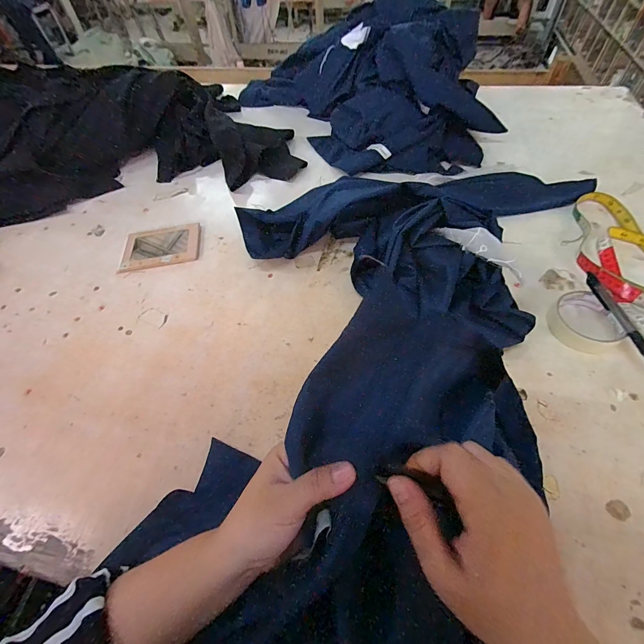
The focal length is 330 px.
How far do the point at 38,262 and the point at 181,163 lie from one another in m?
0.344

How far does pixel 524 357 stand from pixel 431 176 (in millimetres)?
385

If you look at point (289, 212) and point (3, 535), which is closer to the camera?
point (3, 535)

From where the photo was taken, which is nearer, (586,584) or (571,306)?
(586,584)

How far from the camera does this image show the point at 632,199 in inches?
22.64

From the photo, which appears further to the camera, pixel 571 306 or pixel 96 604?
pixel 571 306

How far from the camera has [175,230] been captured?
598 mm

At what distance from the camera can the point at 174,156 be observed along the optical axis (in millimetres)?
736

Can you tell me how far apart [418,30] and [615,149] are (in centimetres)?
46.3

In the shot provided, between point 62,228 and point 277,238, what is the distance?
0.432 metres

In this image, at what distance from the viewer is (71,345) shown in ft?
1.527

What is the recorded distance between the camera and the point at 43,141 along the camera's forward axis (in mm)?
671

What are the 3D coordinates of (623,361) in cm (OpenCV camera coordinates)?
(36.1, 4.8, 38.4)

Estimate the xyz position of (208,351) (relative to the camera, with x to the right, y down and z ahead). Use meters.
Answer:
(-0.154, 0.040, 0.445)

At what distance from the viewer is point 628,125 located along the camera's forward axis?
0.703m

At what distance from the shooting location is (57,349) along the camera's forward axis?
0.461 metres

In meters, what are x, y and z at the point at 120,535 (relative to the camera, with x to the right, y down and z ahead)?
(-0.197, 0.209, 0.314)

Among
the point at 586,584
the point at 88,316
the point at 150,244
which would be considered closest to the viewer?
the point at 586,584

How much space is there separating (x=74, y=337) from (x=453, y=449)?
1.722 feet

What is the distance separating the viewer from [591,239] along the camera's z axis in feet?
1.664

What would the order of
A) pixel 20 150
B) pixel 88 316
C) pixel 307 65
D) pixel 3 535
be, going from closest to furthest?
pixel 3 535 < pixel 88 316 < pixel 20 150 < pixel 307 65

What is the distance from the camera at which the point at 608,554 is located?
0.912 ft

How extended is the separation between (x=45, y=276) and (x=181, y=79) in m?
0.570
